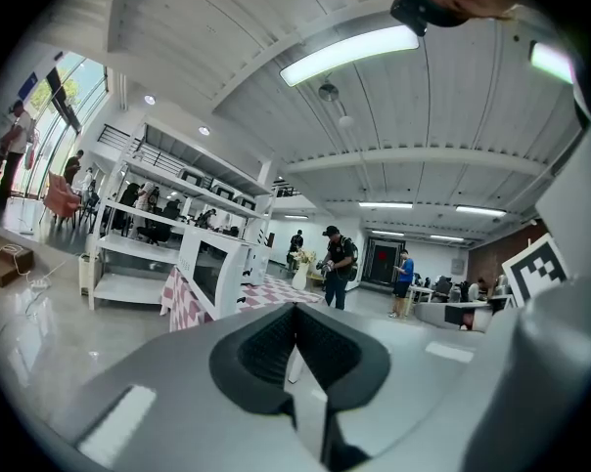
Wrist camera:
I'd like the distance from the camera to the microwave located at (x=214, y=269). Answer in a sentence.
Relative to the camera, the microwave located at (x=214, y=269) sits at a depth of 41 centimeters.
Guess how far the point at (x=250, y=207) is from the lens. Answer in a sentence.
As far as I can tell, the point at (x=250, y=207) is 217 centimeters from the camera.
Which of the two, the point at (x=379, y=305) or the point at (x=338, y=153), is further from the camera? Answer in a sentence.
Depth comparison of the point at (x=379, y=305) and the point at (x=338, y=153): the farther is the point at (x=379, y=305).
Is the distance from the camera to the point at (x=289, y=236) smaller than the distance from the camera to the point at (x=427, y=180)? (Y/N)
N
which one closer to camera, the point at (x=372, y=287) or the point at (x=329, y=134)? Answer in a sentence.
Comparing how far the point at (x=372, y=287) and the point at (x=329, y=134) are from the camera, the nearer is the point at (x=329, y=134).
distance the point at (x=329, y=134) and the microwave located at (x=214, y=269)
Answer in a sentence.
The 3D distance between the point at (x=329, y=134) and the microwave located at (x=214, y=269) comes to 246 centimeters.
